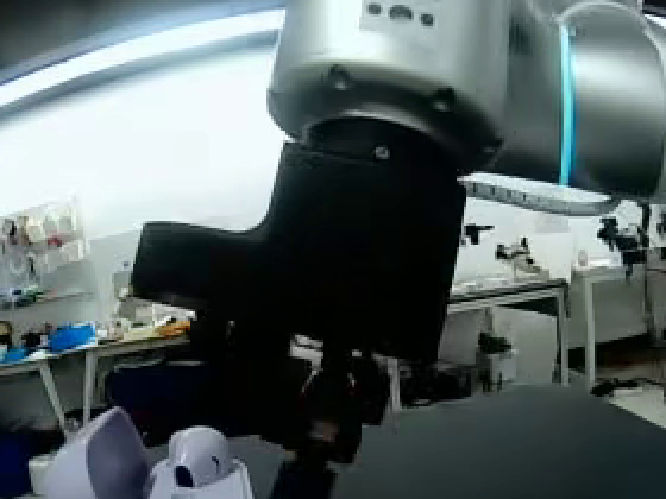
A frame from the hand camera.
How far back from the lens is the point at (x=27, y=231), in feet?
That's 9.6 feet.

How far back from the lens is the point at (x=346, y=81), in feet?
That's 0.5 feet.

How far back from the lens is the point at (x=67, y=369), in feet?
That's 8.8 feet.

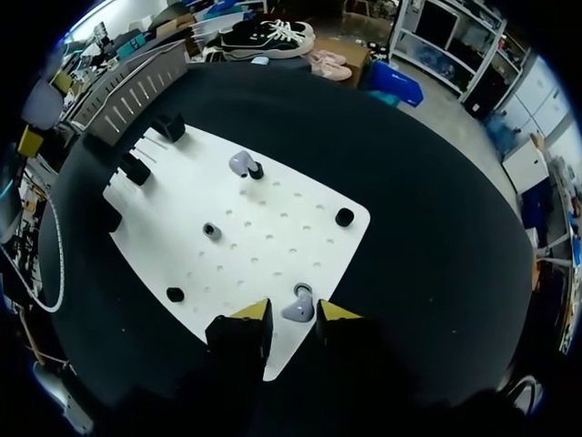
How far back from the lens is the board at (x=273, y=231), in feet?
That's 0.5 feet.

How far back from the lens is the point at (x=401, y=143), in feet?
That's 0.6 feet.

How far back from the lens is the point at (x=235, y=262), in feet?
That's 0.4 feet.

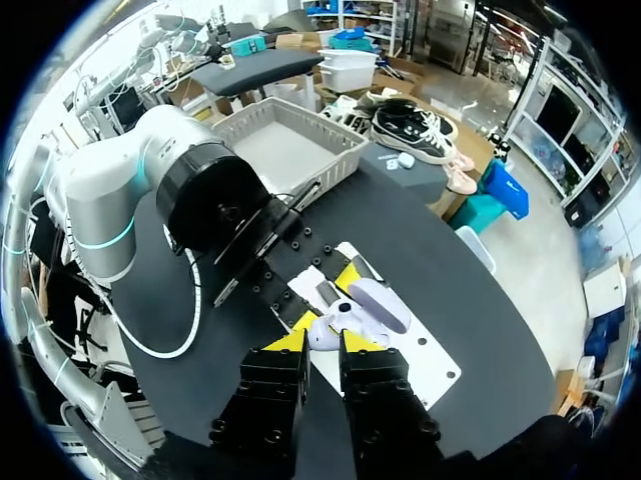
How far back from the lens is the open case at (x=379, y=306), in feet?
That's 0.4 feet.

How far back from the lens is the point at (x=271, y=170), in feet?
That's 1.4 feet.

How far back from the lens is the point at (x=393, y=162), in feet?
That's 2.0 feet.

